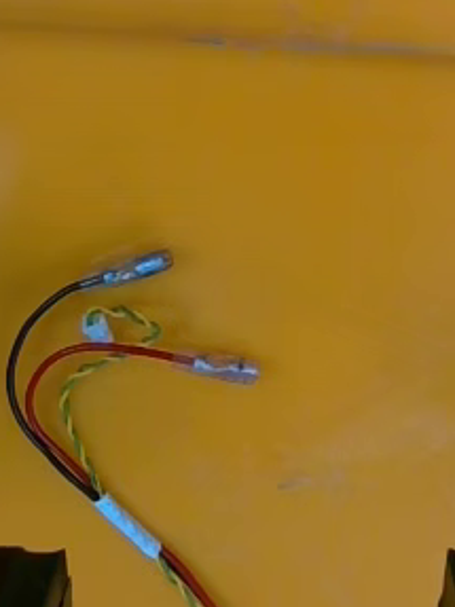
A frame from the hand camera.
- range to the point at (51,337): 21.9 cm
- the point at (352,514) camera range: 24.0 cm
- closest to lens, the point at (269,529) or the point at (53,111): The point at (53,111)
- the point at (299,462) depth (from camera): 23.2 cm
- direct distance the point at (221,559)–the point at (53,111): 13.8 cm
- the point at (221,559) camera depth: 25.3 cm
